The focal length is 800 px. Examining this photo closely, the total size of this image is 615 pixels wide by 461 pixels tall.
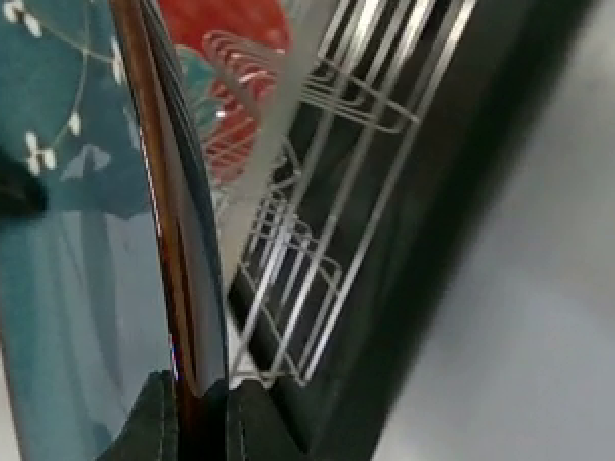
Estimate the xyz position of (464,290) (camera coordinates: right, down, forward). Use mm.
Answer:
(85, 34, 450)

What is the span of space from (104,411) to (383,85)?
0.299 metres

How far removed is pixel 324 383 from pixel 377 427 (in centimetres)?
4.5

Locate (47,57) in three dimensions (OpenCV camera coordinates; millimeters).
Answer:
(-76, -50, 227)

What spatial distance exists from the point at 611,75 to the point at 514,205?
78 mm

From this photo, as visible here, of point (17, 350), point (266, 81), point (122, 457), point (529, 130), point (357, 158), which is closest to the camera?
point (122, 457)

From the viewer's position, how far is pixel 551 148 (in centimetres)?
41.6

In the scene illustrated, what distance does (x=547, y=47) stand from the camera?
410 millimetres

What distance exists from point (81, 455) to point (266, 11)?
0.450 meters

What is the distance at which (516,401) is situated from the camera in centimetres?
38.9

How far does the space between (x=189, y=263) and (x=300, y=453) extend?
1.41 inches

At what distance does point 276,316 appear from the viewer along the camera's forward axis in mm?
538

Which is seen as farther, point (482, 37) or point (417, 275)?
point (417, 275)

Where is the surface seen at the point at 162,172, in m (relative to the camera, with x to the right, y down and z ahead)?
(-0.022, -0.009, 0.120)

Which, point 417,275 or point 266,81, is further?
point 266,81

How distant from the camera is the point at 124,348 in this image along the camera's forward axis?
0.203 meters

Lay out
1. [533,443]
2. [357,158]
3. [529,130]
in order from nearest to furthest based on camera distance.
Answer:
[533,443] → [529,130] → [357,158]

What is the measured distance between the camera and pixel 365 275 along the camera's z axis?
1.479ft

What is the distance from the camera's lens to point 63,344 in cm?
24.2

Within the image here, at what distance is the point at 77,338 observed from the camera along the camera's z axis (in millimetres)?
232

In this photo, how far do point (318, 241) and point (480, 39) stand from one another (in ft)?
0.493

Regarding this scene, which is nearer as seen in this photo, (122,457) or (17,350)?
(122,457)

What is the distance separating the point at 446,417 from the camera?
433mm
